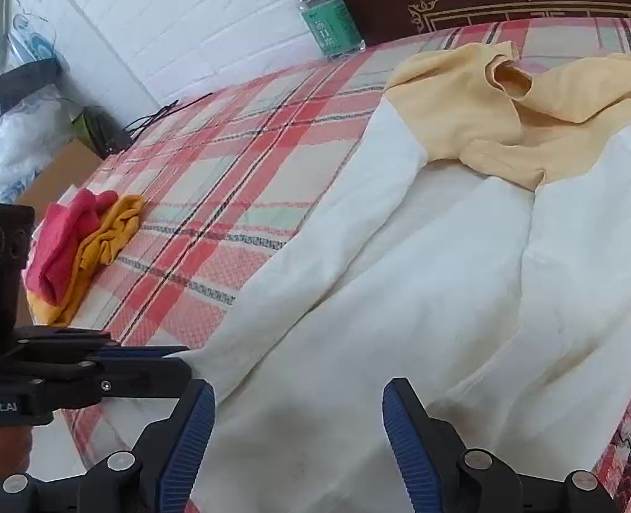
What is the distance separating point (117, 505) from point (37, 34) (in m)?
1.483

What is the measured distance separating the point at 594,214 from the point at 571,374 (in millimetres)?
79

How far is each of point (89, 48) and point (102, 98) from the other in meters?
0.229

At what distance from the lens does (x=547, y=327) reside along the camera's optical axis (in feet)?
0.358

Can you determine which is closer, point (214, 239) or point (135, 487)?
point (135, 487)

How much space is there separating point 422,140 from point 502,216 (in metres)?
0.078

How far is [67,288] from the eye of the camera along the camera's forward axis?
0.374 meters

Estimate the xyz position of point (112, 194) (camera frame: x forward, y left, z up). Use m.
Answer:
(0.463, 0.273, 0.089)

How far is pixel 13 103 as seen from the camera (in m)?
0.909

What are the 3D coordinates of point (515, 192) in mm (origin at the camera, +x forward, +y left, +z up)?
(176, -103, 34)

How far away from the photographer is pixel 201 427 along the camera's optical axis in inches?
4.01

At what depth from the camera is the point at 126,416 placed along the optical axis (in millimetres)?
212

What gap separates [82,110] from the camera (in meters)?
1.106

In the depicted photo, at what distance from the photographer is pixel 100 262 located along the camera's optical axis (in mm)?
416

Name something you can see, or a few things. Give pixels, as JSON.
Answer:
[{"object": "water bottle", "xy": [329, 15]}]

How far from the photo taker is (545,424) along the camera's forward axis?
0.317 ft

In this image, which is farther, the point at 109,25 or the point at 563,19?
the point at 109,25
